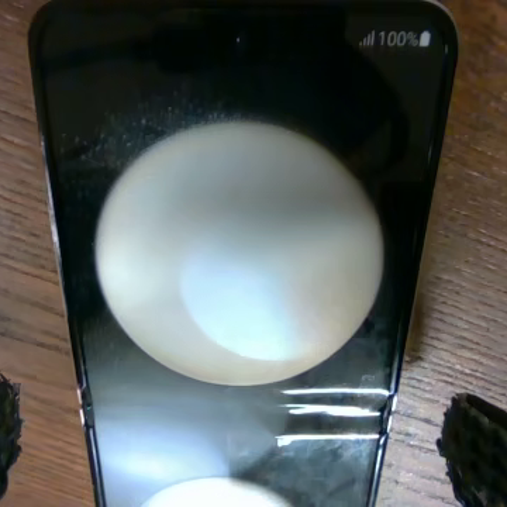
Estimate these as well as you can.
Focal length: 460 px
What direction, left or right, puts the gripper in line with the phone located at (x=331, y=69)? Relative to my fingers, the phone is on my right.
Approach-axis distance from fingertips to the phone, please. Counting only the direction the gripper points, the phone is ahead of the jaw tips by 1.5 centimetres.
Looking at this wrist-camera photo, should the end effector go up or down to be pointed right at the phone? In the gripper's camera frame, the direction toward the phone is up.
